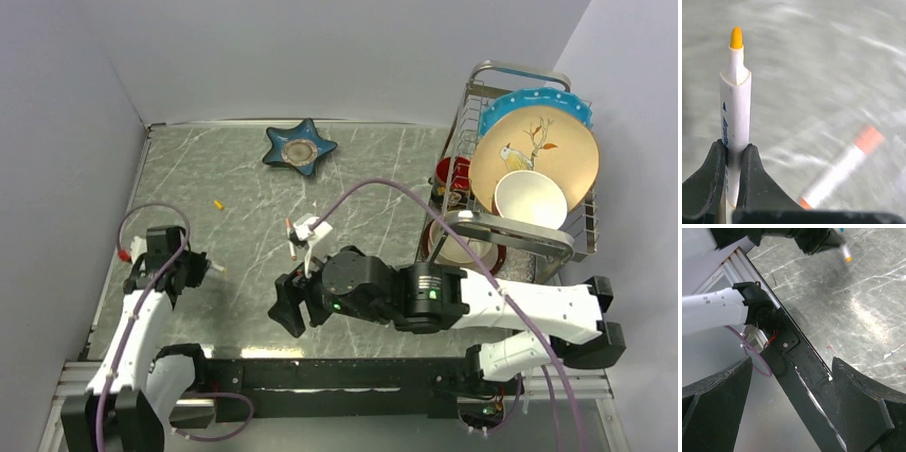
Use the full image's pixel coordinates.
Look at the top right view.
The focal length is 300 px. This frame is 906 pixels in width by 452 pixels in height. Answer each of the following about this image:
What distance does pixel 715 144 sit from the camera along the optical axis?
0.438 ft

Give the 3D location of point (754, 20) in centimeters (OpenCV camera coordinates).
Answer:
(-2.7, -6.3, 20.4)

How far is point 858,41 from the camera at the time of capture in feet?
0.938

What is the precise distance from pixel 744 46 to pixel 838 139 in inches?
6.67

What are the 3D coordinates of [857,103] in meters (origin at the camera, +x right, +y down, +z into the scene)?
(0.066, -0.009, 0.328)

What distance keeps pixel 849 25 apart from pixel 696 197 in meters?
0.229

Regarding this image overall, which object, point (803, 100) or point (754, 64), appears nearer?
point (754, 64)

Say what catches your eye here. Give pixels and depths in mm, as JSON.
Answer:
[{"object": "white pen", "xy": [735, 102], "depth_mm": 115}]

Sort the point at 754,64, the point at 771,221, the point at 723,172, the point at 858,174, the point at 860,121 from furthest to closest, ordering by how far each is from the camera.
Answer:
1. the point at 858,174
2. the point at 860,121
3. the point at 754,64
4. the point at 723,172
5. the point at 771,221

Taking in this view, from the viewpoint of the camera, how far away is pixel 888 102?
37.0 centimetres

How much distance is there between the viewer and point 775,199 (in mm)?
80

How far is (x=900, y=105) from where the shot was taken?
39.1cm

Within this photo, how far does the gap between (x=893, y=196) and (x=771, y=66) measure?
379 mm

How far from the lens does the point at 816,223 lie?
1.30 inches

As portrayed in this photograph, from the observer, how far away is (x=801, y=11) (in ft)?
0.744

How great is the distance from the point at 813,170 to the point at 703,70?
0.598ft

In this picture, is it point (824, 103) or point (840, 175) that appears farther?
point (840, 175)

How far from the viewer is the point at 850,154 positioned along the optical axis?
36.2 centimetres
